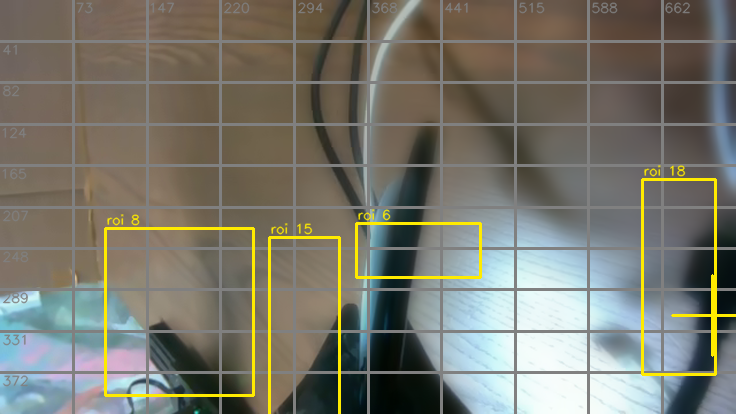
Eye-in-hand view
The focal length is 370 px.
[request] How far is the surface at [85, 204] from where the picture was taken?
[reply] I'd say 30.7 inches.
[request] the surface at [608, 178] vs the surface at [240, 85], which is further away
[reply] The surface at [240, 85], by depth.
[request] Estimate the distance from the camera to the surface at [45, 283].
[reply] The camera is 30.4 inches from the surface at [45, 283].
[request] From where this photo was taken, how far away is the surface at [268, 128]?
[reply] Approximately 12.7 inches.
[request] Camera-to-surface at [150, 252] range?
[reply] Approximately 22.5 inches.
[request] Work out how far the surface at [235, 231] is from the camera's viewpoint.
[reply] Maybe 15.2 inches.
